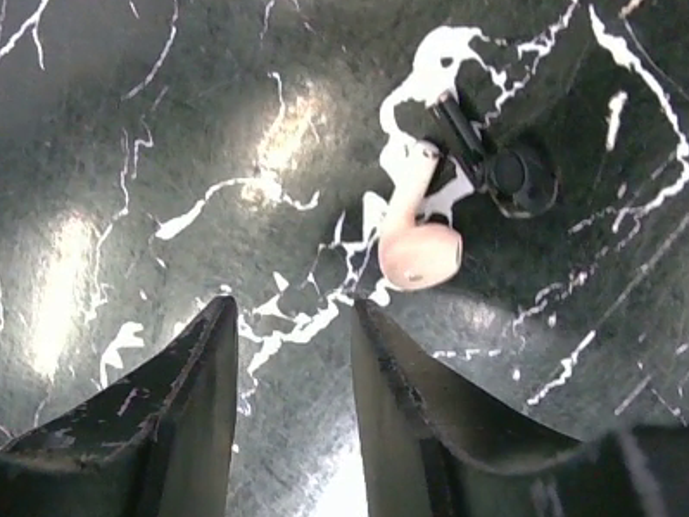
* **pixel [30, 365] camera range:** 225 mm.
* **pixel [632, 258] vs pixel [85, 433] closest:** Pixel [85, 433].
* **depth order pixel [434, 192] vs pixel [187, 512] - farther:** Pixel [434, 192].
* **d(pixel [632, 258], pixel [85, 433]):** 112 mm.
